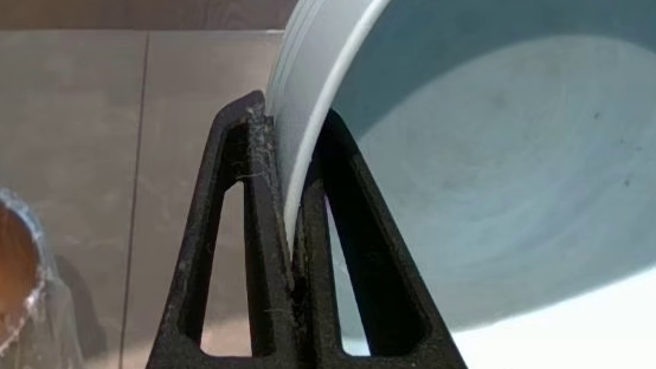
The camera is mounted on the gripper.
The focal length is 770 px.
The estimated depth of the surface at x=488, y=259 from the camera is 24.1 centimeters.
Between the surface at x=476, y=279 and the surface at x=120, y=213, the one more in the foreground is the surface at x=476, y=279.
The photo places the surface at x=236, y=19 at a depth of 124.5 centimeters.
